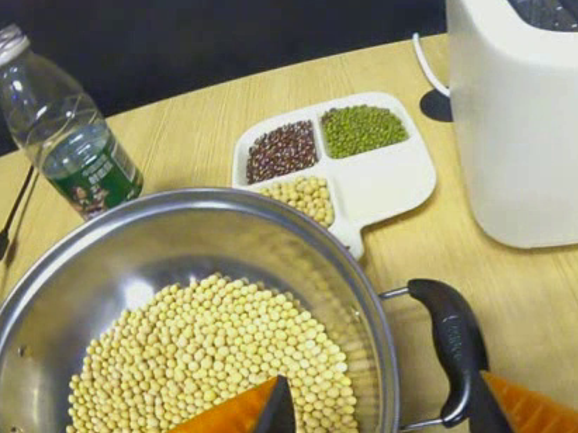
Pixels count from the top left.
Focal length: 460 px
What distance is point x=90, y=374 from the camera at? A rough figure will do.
Estimated at 29 centimeters.
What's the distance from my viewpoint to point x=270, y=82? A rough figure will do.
It's roughly 50 centimeters from the lens.
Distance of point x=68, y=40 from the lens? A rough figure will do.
Looks like 54 centimeters.
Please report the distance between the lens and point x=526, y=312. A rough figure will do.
Roughly 24 centimeters.
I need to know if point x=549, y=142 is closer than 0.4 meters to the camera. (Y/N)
Y
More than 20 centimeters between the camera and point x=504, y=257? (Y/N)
Y
